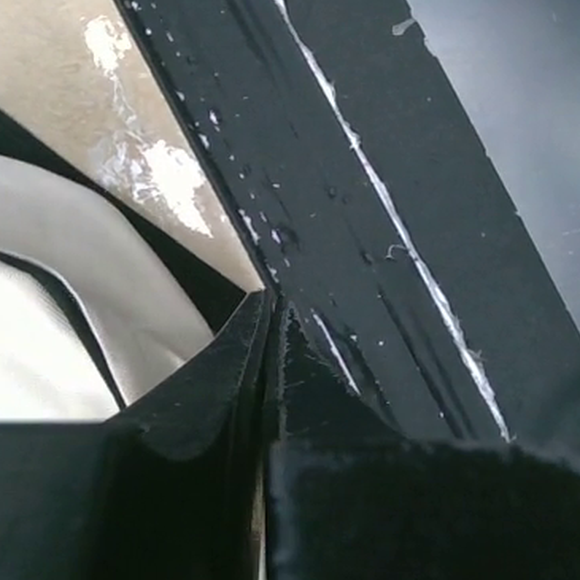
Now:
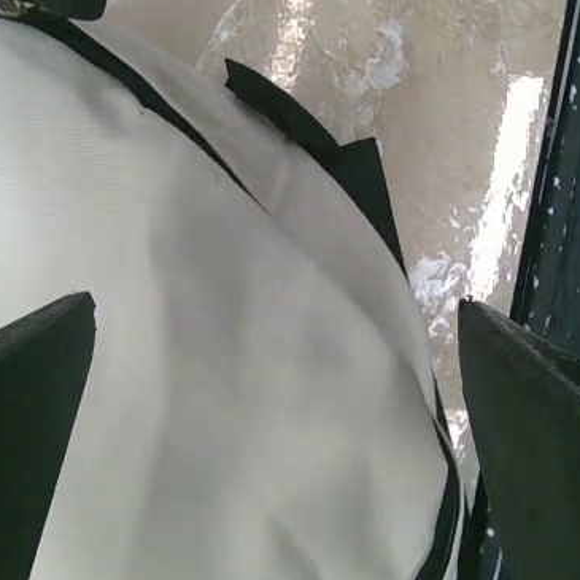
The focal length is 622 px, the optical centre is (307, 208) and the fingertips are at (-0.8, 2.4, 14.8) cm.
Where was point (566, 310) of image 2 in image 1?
[221, 97]
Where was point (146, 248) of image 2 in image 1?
out of view
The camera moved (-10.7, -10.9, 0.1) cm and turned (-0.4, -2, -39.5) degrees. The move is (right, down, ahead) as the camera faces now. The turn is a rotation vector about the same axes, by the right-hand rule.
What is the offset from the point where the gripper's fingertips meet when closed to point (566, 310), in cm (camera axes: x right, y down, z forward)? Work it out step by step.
Match in image 1: (221, 97)
Lens distortion: small
With the camera's turn undone = (221, 97) rotated by (0.4, 2, 39.5) degrees = (333, 71)
Parallax in y = 71 - 310 = -239 px
Pixels from centre = 71 - 208 = -137 px
Depth = (focal length * move down - pixels from centre * move ahead) / parallax = (622 * (-10.9) - (-137) * 0.1) / (-239) = (-6779.8 - (-13.7)) / (-239) = -6766.1 / (-239) = 28.3 cm
Right of the camera = (x - centre x) * depth / focal length = (566 - 307) * 28.3 / 622 = 11.8 cm
Down from the camera = (y - centre y) * depth / focal length = (310 - 208) * 28.3 / 622 = 4.6 cm
From the fingertips = (right, down, depth) - fingertips = (11.8, 4.6, 28.3) - (-0.8, 2.4, 14.8) = (12.6, 2.2, 13.5) cm
Would the fingertips close on that exact spot? no
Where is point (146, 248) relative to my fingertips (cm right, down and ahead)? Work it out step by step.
Match in image 1: out of view, so can't triangulate
Depth by eye: about 17.8 cm
Right of the camera = (x - centre x) * depth / focal length = (146 - 307) * 17.8 / 622 = -4.6 cm
Down from the camera = (y - centre y) * depth / focal length = (248 - 208) * 17.8 / 622 = 1.1 cm
From the fingertips = (right, down, depth) - fingertips = (-4.6, 1.1, 17.8) - (-0.8, 2.4, 14.8) = (-3.8, -1.3, 3.0) cm
Would the fingertips close on that exact spot? no
